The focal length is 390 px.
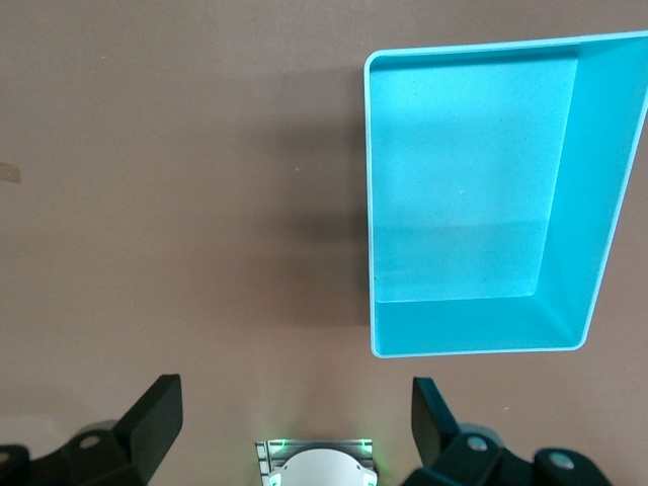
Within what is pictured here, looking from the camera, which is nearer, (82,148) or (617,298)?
(82,148)

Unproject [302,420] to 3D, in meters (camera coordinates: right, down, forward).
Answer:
(-0.040, 0.288, 0.638)

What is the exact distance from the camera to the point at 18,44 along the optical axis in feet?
1.356

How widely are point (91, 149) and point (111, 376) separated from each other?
1.166ft

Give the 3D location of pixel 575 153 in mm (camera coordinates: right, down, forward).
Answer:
(270, -99, 421)

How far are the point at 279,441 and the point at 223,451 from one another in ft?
0.339

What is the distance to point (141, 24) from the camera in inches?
15.85

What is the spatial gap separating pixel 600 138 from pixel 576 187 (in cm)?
6.0

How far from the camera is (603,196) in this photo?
38.1cm

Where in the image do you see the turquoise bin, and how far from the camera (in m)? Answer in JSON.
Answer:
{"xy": [476, 343], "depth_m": 0.452}

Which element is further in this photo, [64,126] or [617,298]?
[617,298]

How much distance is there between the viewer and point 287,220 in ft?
1.607

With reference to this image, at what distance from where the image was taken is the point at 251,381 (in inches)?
23.76

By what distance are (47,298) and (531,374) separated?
0.714m

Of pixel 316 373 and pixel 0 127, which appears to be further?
pixel 316 373

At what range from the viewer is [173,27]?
1.321ft

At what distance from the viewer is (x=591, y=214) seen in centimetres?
40.1

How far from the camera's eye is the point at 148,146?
45.5 centimetres
